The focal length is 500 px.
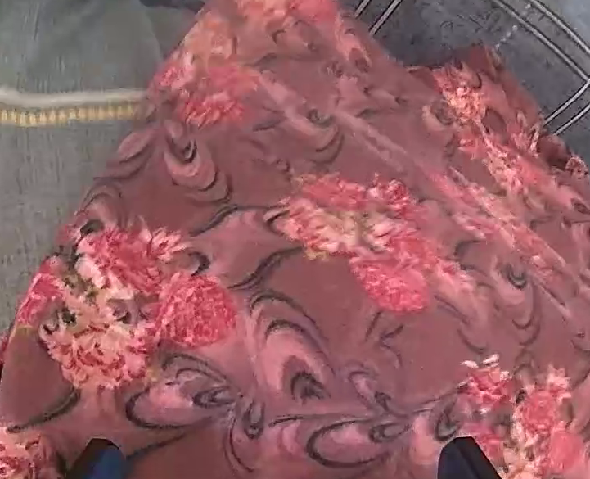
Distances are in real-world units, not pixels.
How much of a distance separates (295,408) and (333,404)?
0.011 metres

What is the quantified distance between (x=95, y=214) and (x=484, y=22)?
0.880 ft

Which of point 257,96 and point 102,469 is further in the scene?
point 257,96

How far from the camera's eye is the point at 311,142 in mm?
183

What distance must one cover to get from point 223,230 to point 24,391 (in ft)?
0.232

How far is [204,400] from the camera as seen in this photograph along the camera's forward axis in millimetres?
115

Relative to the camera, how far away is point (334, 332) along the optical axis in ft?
0.455

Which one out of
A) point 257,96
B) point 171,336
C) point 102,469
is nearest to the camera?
point 102,469

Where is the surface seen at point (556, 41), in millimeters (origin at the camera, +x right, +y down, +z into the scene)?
(178, -142, 296)

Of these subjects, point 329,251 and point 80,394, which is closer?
point 80,394

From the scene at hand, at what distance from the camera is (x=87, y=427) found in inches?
3.91

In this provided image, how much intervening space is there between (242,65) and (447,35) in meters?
0.163

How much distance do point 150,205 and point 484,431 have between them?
12.5 cm

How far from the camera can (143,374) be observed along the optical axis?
11.2 centimetres

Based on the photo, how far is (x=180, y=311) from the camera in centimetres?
12.3

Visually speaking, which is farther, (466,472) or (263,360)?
(263,360)

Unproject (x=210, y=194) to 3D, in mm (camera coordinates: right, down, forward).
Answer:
(-25, -14, 149)

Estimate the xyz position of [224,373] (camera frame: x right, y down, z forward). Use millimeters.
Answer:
(-17, 33, 120)

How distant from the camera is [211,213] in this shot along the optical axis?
0.477ft

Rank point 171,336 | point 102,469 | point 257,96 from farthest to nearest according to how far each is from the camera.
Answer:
point 257,96, point 171,336, point 102,469

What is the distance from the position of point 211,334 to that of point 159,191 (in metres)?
0.046

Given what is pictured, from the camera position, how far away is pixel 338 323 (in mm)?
141

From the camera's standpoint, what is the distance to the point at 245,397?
119 mm
